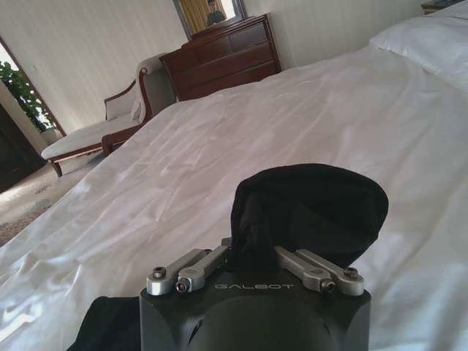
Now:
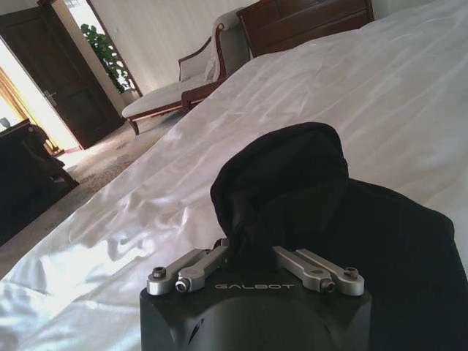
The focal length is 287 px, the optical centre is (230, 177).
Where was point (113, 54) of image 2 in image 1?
[31, 92]
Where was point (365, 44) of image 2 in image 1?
[257, 99]
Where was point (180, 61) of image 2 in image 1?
[105, 100]
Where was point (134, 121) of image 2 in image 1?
[57, 162]
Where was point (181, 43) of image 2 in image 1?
[106, 83]
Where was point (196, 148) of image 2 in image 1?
[100, 202]
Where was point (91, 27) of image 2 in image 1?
[4, 63]
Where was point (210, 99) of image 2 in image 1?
[124, 147]
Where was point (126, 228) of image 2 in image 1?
[17, 293]
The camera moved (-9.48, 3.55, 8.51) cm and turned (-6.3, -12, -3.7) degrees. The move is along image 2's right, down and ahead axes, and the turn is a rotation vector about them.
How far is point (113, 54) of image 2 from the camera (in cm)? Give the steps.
Match in image 1: (31, 92)
Lens distortion: small
Without the rotation = (31, 92) rotated by (6.3, 12, 3.7) degrees = (110, 58)
Parallax in y = 58 - 54 = 4 px, too small to triangulate
Depth by eye ≈ 469.9 cm
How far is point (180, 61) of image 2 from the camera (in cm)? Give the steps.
Match in image 1: (105, 100)
Lens distortion: small
Without the rotation = (105, 100) rotated by (6.3, 12, 3.7) degrees = (174, 65)
Parallax in x = 174 - 180 = -6 px, too small to triangulate
Depth by eye ≈ 375.4 cm
